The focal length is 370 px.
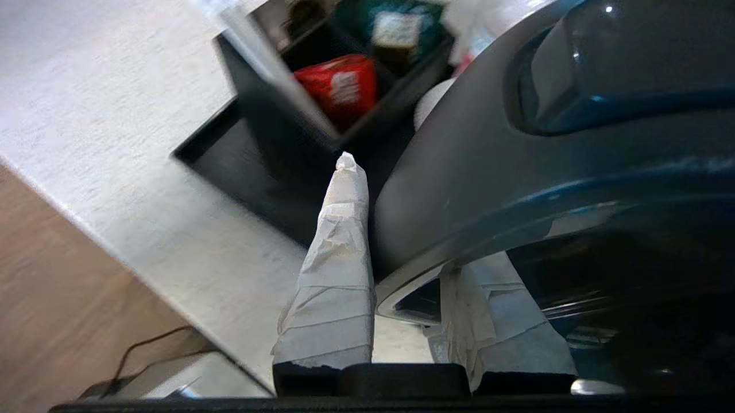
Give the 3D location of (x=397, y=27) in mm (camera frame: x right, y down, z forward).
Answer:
(23, -150, 307)

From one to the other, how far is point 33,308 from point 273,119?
1.201 m

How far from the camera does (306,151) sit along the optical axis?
0.297 metres

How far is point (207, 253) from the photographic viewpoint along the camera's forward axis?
0.287m

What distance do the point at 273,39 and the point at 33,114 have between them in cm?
24.1

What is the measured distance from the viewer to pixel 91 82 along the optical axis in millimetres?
348

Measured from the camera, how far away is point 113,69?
14.02 inches

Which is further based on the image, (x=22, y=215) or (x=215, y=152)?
(x=22, y=215)

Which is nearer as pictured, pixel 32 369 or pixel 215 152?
pixel 215 152

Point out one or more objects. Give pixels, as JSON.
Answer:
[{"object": "kettle", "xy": [517, 172]}]

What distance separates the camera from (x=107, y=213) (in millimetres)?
298

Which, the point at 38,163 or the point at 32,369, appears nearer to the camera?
the point at 38,163

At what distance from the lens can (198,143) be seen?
0.316m

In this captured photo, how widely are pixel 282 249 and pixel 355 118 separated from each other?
0.128 metres

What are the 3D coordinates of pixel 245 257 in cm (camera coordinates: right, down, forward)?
(-9.7, 3.9, 28.6)

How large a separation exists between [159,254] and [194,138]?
0.100 metres

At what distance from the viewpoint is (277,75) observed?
260 mm

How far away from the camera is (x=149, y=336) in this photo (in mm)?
1018
